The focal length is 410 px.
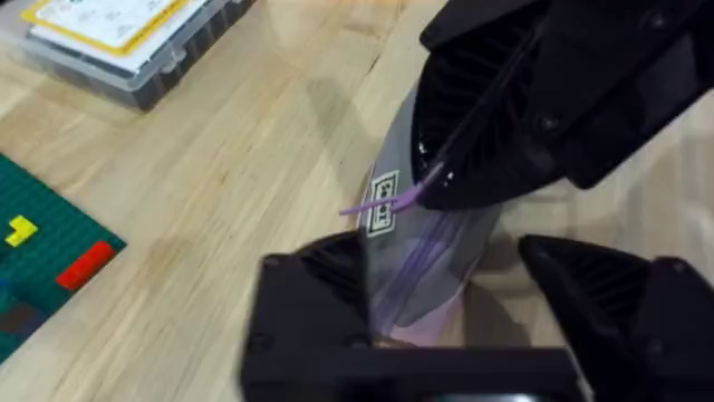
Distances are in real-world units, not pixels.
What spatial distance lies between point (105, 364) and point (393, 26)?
1.204 ft

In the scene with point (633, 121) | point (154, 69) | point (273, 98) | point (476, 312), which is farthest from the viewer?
point (273, 98)

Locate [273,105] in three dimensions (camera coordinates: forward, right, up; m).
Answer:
(0.338, -0.067, 0.084)

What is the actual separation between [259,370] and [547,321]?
0.219m

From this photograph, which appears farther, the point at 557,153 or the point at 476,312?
the point at 476,312

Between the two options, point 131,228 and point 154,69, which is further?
point 154,69

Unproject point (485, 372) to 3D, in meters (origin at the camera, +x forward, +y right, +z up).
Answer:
(0.104, 0.034, -0.043)

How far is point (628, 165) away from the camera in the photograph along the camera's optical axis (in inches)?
13.62

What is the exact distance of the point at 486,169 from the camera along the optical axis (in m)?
0.142

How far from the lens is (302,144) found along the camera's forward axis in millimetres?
321

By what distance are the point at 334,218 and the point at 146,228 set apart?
126 mm

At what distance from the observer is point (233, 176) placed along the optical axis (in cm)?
30.0

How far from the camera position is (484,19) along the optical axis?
151mm

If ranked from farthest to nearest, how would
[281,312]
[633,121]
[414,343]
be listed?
[414,343] > [281,312] > [633,121]

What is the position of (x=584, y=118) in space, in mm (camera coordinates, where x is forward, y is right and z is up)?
(113, 64, 24)

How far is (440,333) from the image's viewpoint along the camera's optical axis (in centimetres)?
25.5

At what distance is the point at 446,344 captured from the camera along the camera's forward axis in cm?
25.5

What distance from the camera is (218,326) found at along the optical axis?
0.809ft

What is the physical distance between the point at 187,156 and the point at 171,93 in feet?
0.222

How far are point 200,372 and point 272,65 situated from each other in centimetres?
25.5

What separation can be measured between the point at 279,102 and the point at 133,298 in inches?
7.28

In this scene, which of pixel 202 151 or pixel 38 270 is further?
pixel 202 151

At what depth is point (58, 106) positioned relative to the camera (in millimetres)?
316
